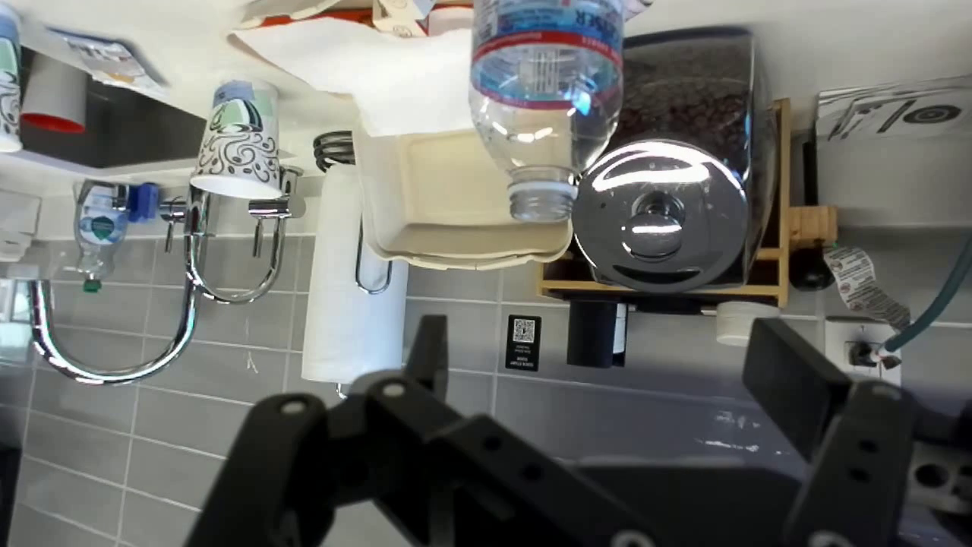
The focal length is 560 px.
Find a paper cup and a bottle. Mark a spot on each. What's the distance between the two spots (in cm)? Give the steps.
Paper cup: pixel (238, 165), depth ≈ 55.2 cm
Bottle: pixel (544, 74), depth ≈ 20.4 cm
Difference across the image ≈ 27.2 cm
Depth difference = 55.2 - 20.4 = 34.8 cm
Distance = √(difference across the image² + depth difference²) = √(27.2² + 34.8²) = 44.2 cm
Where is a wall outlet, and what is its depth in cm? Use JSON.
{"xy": [848, 331], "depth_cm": 59.7}
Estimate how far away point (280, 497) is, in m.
0.08
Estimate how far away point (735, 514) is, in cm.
8.5
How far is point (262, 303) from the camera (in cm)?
100.5
